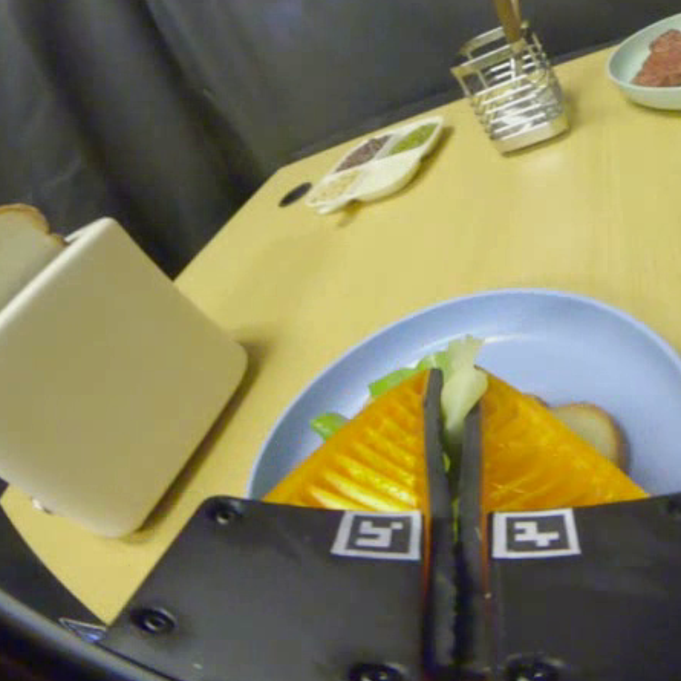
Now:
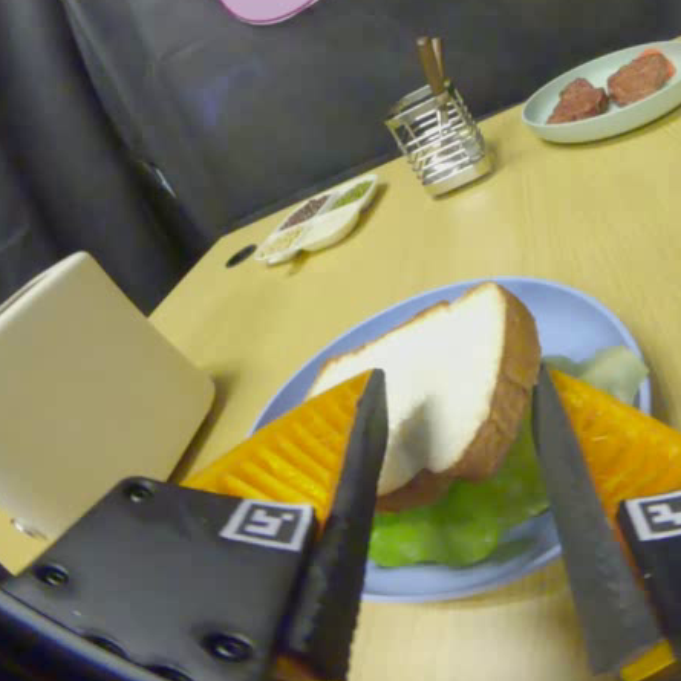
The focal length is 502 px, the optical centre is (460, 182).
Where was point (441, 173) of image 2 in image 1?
[512, 128]
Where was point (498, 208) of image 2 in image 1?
[572, 177]
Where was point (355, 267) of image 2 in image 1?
[411, 224]
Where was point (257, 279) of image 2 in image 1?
[308, 225]
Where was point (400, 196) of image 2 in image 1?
[465, 146]
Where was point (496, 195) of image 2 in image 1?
[571, 160]
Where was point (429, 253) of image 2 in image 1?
[490, 225]
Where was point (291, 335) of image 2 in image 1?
[333, 304]
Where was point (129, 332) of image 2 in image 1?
[154, 304]
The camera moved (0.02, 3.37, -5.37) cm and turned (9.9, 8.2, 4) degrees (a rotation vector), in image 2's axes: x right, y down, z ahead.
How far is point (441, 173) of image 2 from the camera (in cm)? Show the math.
Same point in image 1: (512, 128)
Lens distortion: too large to triangulate
Estimated depth ~ 52.8 cm
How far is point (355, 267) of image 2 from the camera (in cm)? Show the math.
Same point in image 1: (411, 224)
Lens distortion: too large to triangulate
Estimated depth ~ 46.6 cm
